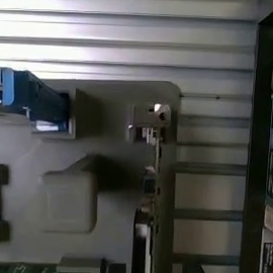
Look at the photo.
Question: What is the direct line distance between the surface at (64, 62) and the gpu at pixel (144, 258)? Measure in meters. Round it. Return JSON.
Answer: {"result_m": 0.18}

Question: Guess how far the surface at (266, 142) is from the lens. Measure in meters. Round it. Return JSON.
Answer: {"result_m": 0.32}

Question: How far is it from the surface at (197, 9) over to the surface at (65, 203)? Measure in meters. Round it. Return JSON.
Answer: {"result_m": 0.22}

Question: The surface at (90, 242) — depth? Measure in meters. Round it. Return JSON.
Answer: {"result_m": 0.33}

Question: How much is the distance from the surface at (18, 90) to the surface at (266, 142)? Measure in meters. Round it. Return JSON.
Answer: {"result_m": 0.22}

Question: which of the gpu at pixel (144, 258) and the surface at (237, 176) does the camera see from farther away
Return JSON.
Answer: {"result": "surface at (237, 176)"}

